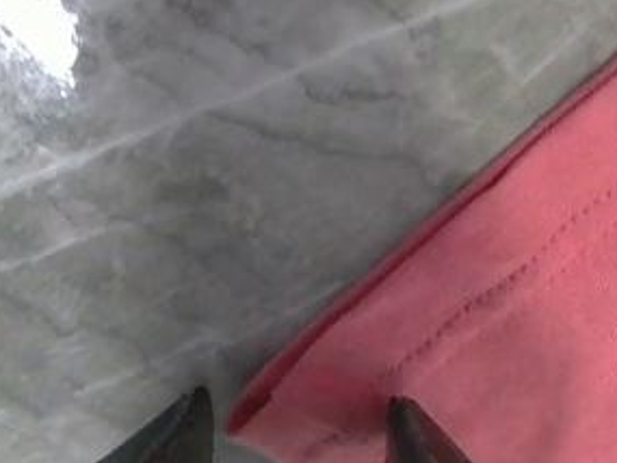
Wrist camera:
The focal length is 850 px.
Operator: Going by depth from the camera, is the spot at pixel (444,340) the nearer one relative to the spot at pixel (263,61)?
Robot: No
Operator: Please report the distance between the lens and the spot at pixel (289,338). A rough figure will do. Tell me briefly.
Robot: The distance from the camera to the spot at pixel (289,338) is 15 cm.
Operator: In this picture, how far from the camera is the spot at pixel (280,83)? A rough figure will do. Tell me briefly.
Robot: Looking through the camera, the spot at pixel (280,83) is about 13 cm away.
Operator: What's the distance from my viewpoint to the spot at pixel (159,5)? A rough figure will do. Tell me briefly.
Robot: In this image, the depth of the spot at pixel (159,5) is roughly 12 cm.
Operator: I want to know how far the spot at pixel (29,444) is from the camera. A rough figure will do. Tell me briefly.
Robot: Measured from the camera, the spot at pixel (29,444) is 15 cm away.
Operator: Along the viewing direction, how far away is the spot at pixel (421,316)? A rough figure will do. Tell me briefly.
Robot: Measured from the camera, the spot at pixel (421,316) is 14 cm away.
